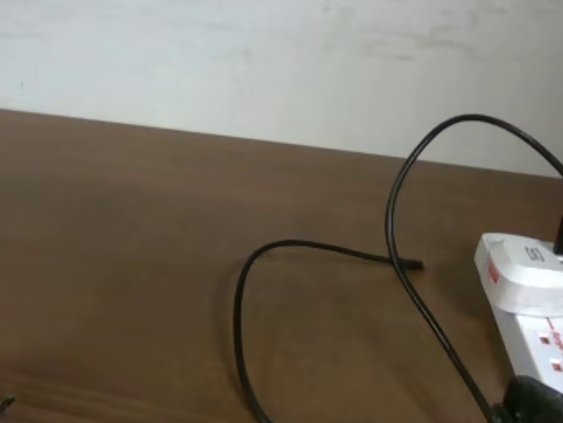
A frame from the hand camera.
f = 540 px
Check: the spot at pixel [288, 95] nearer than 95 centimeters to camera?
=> Yep
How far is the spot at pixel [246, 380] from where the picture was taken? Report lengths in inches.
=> 12.4 inches
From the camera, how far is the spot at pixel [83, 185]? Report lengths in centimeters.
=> 49.6 centimeters
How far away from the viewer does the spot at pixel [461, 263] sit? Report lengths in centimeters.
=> 45.2 centimeters
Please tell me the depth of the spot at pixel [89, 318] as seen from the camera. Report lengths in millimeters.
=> 347 millimeters
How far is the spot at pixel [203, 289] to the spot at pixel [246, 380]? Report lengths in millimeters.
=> 90 millimeters
